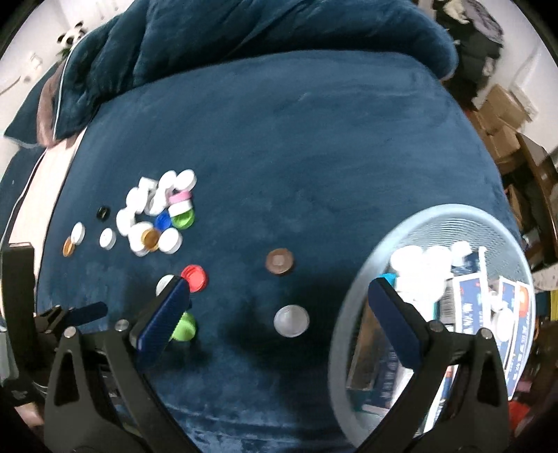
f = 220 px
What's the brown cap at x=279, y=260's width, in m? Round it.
Around 0.03m.
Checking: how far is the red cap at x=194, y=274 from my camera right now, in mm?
Around 211mm.
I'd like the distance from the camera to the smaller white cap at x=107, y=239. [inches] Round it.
Around 9in.
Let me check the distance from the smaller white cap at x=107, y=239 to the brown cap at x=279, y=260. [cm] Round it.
Around 25cm.
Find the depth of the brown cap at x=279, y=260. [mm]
Around 206mm.
